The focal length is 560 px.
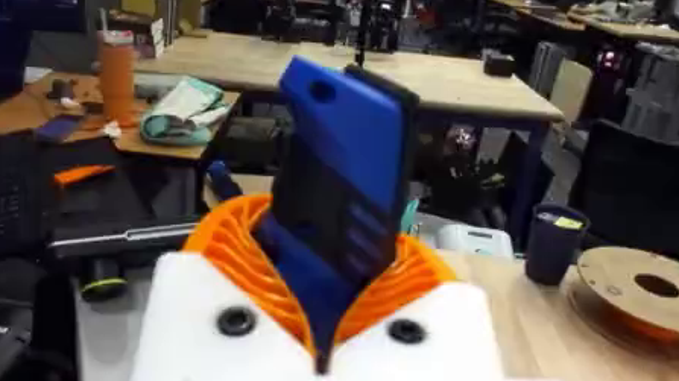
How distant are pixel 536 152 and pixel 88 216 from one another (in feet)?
6.469

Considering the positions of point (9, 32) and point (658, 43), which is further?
point (658, 43)

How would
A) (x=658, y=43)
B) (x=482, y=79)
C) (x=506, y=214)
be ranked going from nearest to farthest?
1. (x=506, y=214)
2. (x=482, y=79)
3. (x=658, y=43)

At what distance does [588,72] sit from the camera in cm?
414.6

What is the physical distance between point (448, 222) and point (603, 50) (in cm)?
395.7

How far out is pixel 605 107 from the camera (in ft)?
14.611

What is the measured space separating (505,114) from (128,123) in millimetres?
1511

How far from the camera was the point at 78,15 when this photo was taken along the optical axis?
172.1 centimetres

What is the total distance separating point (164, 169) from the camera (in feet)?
4.770

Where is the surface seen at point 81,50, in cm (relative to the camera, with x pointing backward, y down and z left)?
(-219.0, -57.1, 105.4)

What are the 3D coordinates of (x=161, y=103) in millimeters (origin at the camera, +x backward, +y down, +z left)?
(-1527, -244, 500)

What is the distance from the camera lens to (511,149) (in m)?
2.756

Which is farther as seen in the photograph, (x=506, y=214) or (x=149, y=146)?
(x=506, y=214)

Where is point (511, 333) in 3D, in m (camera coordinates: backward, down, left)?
(-0.735, 0.183, -0.219)

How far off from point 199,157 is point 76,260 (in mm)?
1235

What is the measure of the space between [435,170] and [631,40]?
2344 millimetres

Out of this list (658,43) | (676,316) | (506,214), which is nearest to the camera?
(676,316)

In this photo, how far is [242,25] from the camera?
11.136 feet

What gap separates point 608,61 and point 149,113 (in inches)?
154.45

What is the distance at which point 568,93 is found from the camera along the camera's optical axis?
430.7 cm

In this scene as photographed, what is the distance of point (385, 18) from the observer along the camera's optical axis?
347.7 cm

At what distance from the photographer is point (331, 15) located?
13.195 feet

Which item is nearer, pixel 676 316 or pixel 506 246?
pixel 676 316
